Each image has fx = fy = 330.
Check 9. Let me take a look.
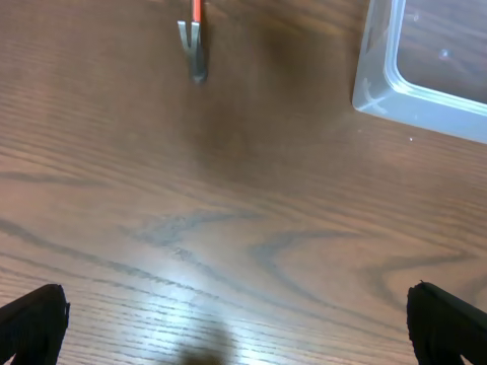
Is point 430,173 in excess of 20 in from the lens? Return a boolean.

False

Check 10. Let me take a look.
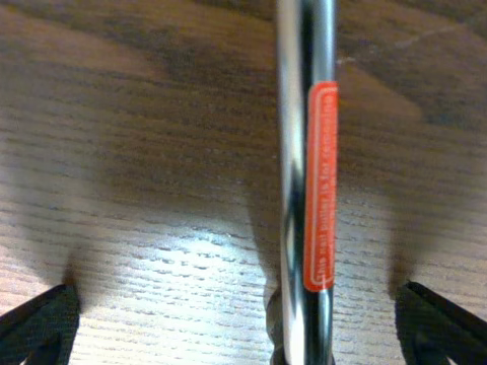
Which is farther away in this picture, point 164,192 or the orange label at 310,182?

Point 164,192

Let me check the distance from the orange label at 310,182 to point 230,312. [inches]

2.4 in

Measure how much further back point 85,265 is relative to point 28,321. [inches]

1.0 in

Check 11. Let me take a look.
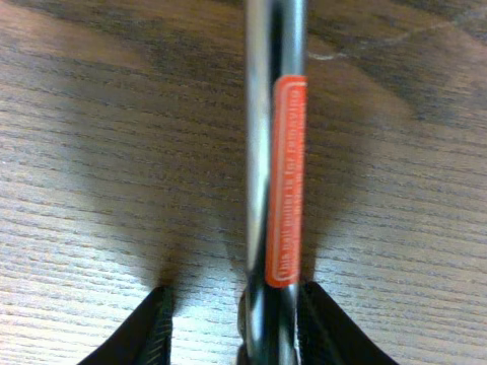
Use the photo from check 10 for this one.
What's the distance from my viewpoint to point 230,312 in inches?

4.1 in

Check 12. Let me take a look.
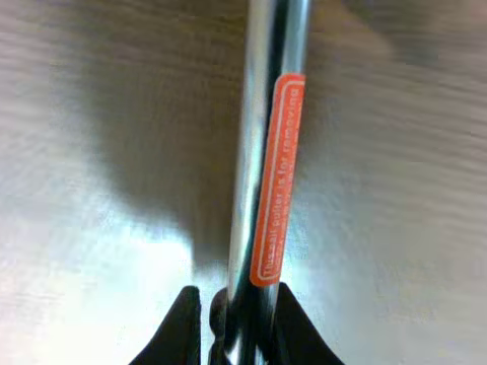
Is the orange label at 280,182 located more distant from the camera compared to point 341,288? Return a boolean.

False

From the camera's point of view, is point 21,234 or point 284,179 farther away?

Point 21,234

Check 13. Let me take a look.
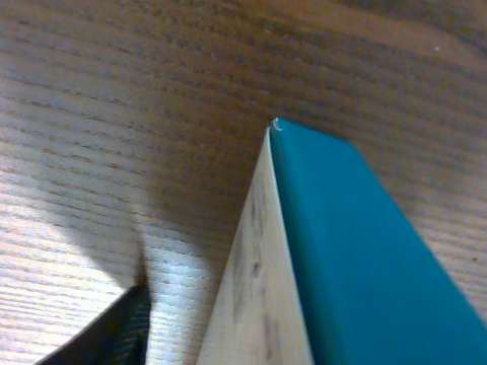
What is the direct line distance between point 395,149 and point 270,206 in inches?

1.5 in

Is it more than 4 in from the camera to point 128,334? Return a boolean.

False

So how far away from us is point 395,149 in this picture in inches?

3.1 in

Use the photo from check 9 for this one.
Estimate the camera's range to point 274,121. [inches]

12.4 in

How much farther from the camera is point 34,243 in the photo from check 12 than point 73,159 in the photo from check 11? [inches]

0.9 in

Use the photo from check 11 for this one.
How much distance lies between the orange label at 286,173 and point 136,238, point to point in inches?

1.8 in

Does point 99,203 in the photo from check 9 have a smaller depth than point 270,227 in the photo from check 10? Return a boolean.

False

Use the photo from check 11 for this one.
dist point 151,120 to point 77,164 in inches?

0.9 in

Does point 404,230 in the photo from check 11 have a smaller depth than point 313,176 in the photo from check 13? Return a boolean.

False

